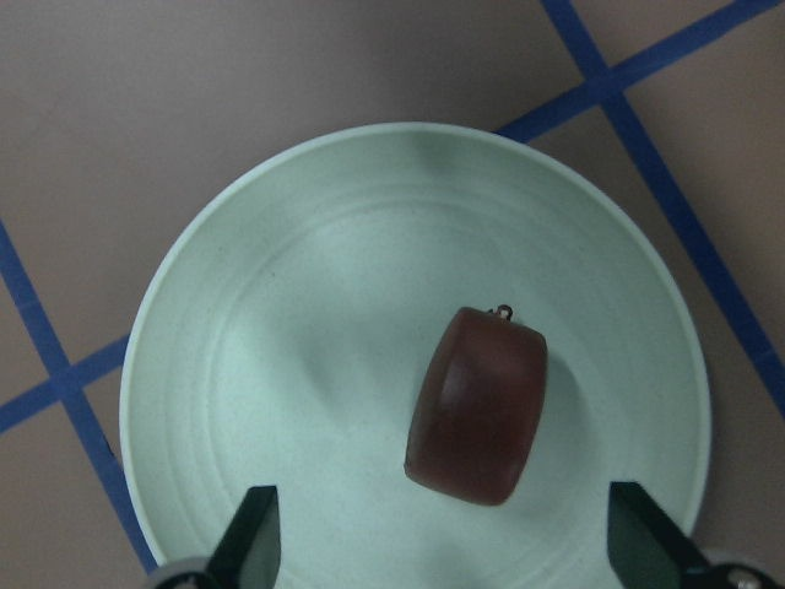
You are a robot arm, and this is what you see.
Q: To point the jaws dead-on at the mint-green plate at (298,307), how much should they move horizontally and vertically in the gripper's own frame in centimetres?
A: Slide 5.0 cm to the left and 4.7 cm up.
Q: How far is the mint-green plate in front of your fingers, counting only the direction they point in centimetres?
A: About 6.1 cm, forward only.
